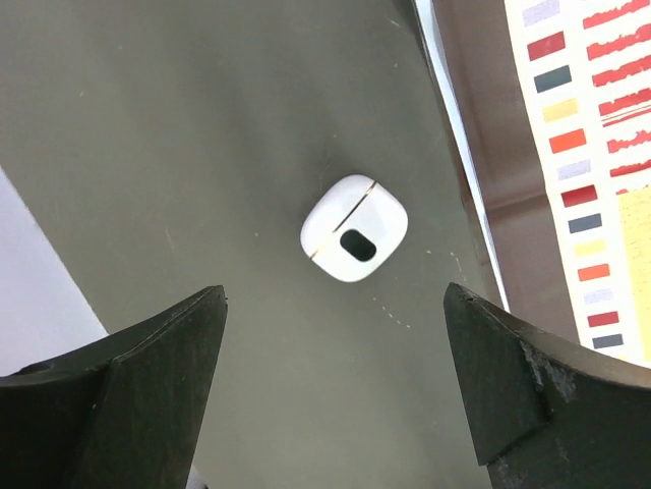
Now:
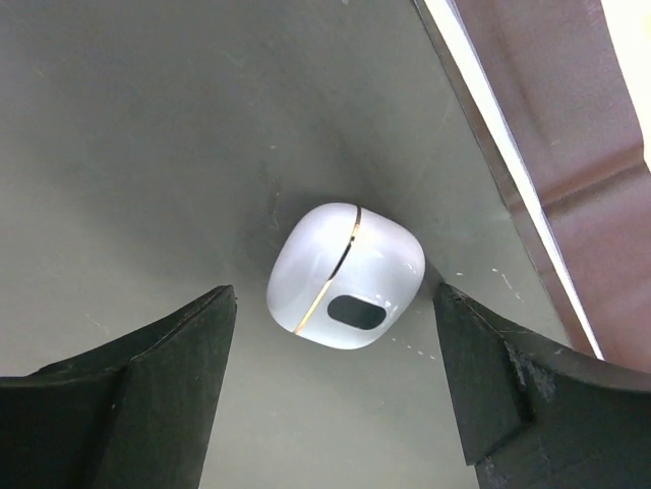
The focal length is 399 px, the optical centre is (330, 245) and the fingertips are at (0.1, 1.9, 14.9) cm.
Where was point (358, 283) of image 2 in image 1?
[363, 224]
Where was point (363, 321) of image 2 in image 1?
[361, 253]
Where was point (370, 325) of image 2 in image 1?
[364, 258]
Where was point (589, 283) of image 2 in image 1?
[512, 278]
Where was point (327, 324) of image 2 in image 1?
[336, 251]
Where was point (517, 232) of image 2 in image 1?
[469, 228]
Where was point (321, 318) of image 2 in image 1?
[334, 245]
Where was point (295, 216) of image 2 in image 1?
[334, 178]
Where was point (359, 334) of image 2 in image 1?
[355, 265]
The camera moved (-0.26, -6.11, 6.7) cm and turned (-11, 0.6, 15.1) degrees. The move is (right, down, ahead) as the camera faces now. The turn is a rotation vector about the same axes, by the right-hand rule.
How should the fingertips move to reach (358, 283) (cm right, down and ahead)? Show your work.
Same point in image 1: (363, 224)
Lens distortion: small
With the camera's turn undone = (363, 224) rotated by (11, -0.6, -15.1) degrees = (343, 139)
Shift in y = 139 − 283 = -144 px
Pixels from centre = 139 − 245 = -106 px
Depth = (focal length × move down − pixels from centre × move ahead) ÷ shift = (399 × (-6.11) − (-106) × 6.7) ÷ (-144) = (-2437.89 − (-710.2)) ÷ (-144) = -1727.69 ÷ (-144) = 12.0 cm
Right of the camera = (x − centre x) × depth ÷ focal length = (358 − 330) × 12.0 ÷ 399 = 0.8 cm
Down from the camera = (y − centre y) × depth ÷ focal length = (283 − 245) × 12.0 ÷ 399 = 1.1 cm
From the fingertips = (right, down, depth) − fingertips = (0.8, 1.1, 12.0) − (0.1, 1.9, 14.9) = (0.7, -0.8, -2.9) cm
Between the fingers? no
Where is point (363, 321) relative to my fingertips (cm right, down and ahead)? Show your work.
Same point in image 1: (361, 253)
Lens distortion: small
With the camera's turn undone = (361, 253) rotated by (11, -0.6, -15.1) degrees = (348, 169)
Shift in y = 169 − 321 = -152 px
Pixels from centre = 169 − 245 = -76 px
Depth = (focal length × move down − pixels from centre × move ahead) ÷ shift = (399 × (-6.11) − (-76) × 6.7) ÷ (-152) = (-2437.89 − (-509.2)) ÷ (-152) = -1928.69 ÷ (-152) = 12.7 cm
Right of the camera = (x − centre x) × depth ÷ focal length = (363 − 330) × 12.7 ÷ 399 = 1.1 cm
Down from the camera = (y − centre y) × depth ÷ focal length = (321 − 245) × 12.7 ÷ 399 = 2.4 cm
From the fingertips = (right, down, depth) − fingertips = (1.1, 2.4, 12.7) − (0.1, 1.9, 14.9) = (1.0, 0.5, -2.2) cm
Between the fingers? maybe
